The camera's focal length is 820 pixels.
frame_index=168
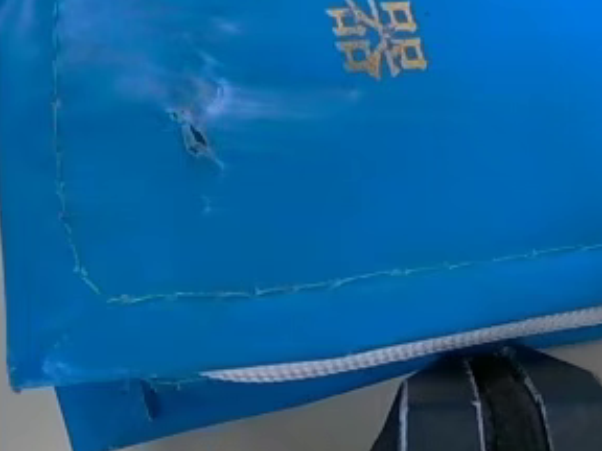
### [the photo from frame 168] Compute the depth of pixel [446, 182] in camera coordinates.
approximately 9.3 cm

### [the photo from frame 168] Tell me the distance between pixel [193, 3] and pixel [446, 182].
approximately 3.7 cm

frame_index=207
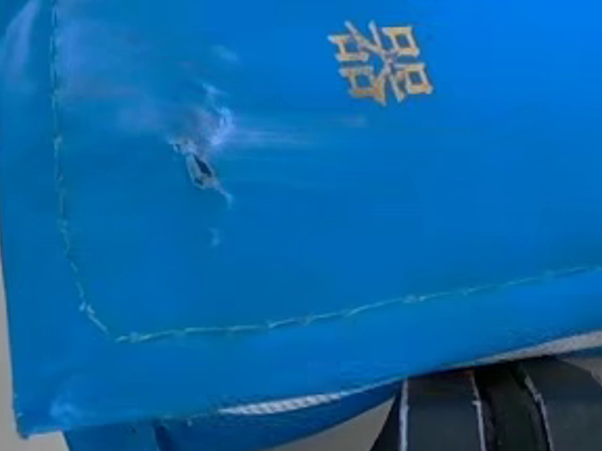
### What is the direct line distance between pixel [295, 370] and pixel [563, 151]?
approximately 4.2 cm

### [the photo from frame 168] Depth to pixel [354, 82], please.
approximately 10.0 cm

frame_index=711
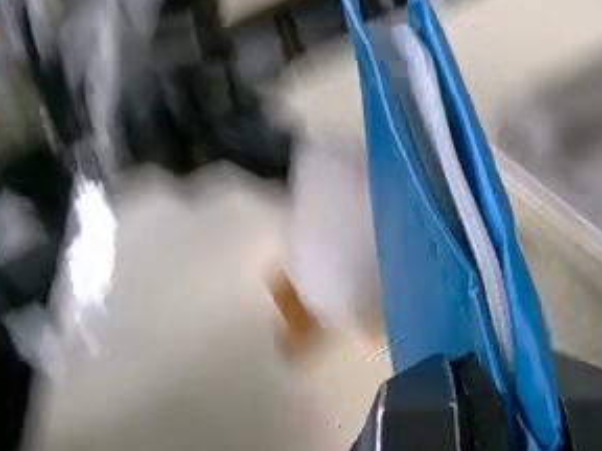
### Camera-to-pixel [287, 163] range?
approximately 34.5 cm

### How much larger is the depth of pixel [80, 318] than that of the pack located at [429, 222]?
approximately 39.5 cm

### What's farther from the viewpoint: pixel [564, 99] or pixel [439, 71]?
pixel [564, 99]

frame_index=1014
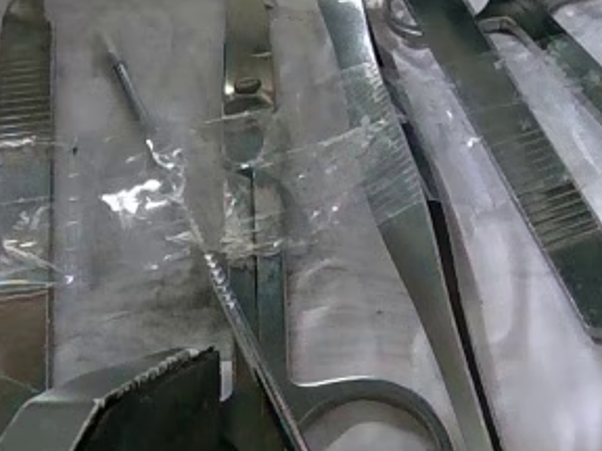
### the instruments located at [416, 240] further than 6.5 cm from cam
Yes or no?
yes

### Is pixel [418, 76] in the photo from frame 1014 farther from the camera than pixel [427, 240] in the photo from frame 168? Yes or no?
yes

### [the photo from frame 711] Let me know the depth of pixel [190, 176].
approximately 37.6 cm

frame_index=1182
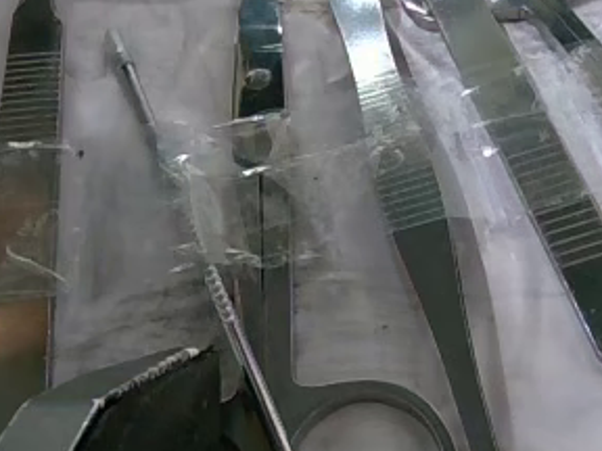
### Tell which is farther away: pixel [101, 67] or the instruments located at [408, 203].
pixel [101, 67]

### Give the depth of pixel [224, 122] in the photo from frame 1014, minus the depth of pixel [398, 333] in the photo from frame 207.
5.3 cm

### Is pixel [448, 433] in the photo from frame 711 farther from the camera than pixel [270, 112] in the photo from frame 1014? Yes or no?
no

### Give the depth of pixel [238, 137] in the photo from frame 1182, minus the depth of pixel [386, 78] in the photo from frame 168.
2.7 cm

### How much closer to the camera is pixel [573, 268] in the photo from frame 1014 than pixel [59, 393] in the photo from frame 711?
31.2 cm

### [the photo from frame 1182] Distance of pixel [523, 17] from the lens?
approximately 13.7 cm

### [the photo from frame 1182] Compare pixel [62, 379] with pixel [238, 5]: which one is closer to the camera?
pixel [62, 379]

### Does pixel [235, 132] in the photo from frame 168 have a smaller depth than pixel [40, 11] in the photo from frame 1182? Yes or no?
yes

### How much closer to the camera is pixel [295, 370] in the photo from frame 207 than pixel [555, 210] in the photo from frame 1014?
3.2 cm

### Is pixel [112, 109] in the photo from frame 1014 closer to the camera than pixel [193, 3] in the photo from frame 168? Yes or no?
no

